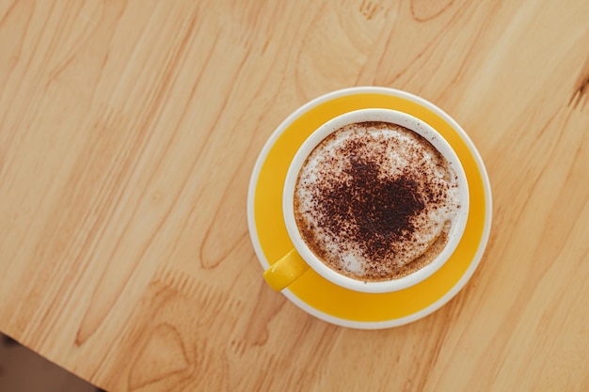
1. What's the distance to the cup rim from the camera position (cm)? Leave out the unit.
43.4
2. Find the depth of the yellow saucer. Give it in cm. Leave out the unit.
47.1
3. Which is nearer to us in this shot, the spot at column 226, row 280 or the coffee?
coffee
